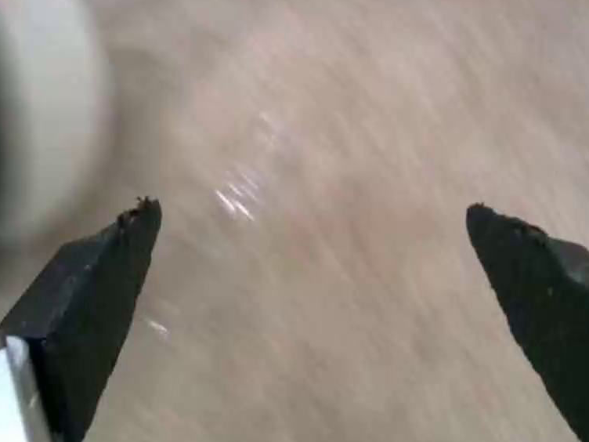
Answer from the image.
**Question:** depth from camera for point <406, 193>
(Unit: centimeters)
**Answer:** 47.7

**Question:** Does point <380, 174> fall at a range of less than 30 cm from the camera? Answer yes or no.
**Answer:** No

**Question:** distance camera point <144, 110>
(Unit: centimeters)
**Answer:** 50.6

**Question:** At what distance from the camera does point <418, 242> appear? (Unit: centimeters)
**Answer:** 45.5

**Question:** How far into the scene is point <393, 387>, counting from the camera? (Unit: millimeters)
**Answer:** 396

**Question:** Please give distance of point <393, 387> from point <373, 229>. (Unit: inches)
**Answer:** 5.4

